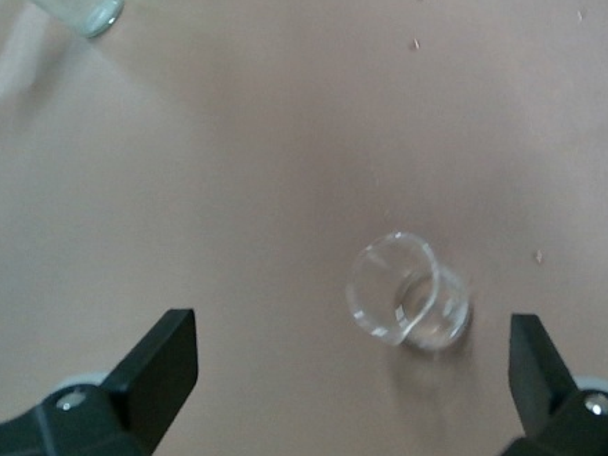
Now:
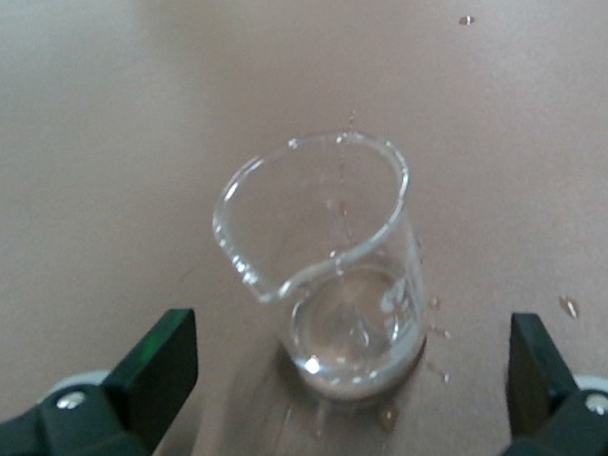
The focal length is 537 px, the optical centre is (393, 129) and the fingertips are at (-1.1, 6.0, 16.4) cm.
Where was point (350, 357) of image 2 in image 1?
[438, 328]
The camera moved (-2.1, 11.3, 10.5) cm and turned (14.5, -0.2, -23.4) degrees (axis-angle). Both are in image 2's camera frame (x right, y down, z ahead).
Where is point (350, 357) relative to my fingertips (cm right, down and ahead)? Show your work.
Match in image 1: (438, 328)
Lens distortion: small
Corrected for the turn = (438, 328) rotated by (-14.5, 0.2, 23.4) degrees = (322, 501)
Disparity in y = 501 − 357 = 144 px
Pixels from centre = 501 − 129 = 372 px
Depth = (focal length × move down − pixels from centre × move ahead) / disparity = (537 × 11.3 − 372 × 10.5) / 144 = (6068.1 − 3906) / 144 = 2162.1 / 144 = 15.0 cm
Right of the camera = (x − centre x) × depth / focal length = (350 − 393) × 15.0 / 537 = -1.2 cm
Down from the camera = (y − centre y) × depth / focal length = (357 − 129) × 15.0 / 537 = 6.4 cm
Offset = (right, down, depth) − fingertips = (-1.2, 6.4, 15.0) − (-1.1, 6.0, 16.4) = (-0.1, 0.4, -1.4) cm
Would the fingertips close on that exact spot? yes
